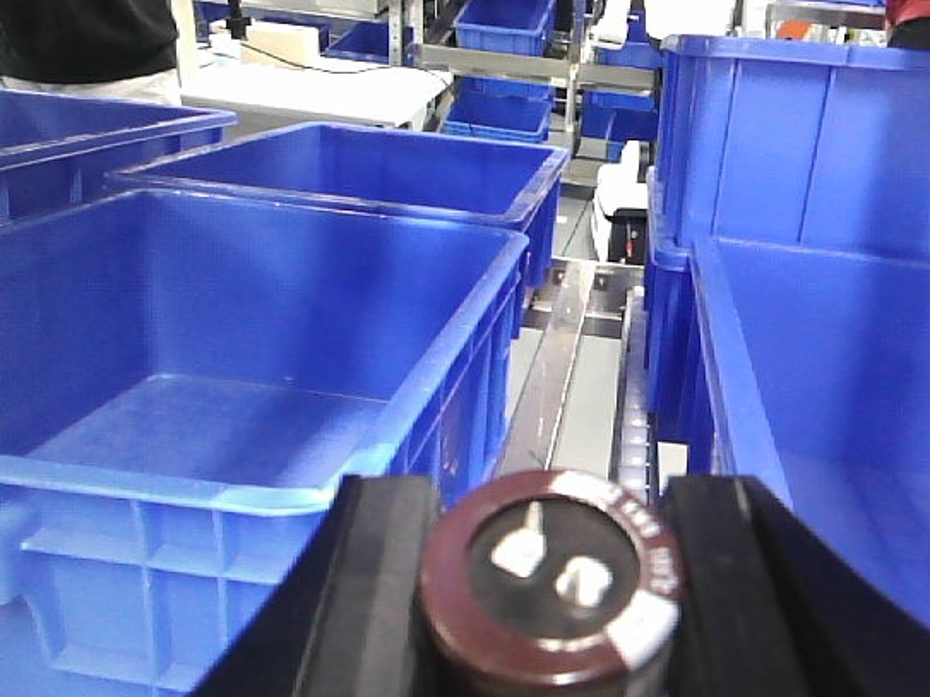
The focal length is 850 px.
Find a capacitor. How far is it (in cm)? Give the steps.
Pixel: (550, 581)
Opposite edges: (423, 607), (677, 607)
Size in pixels = 677 − 423 = 254 px
Actual size ≈ 2.5 cm
Depth = focal length × actual size / size in pixels = 850 × 2.5 / 254 = 8.4 cm
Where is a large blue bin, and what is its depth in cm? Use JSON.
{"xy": [912, 401], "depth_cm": 62.5}
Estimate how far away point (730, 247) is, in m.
0.617
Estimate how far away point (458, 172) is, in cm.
106.0
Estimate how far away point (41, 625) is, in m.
0.290
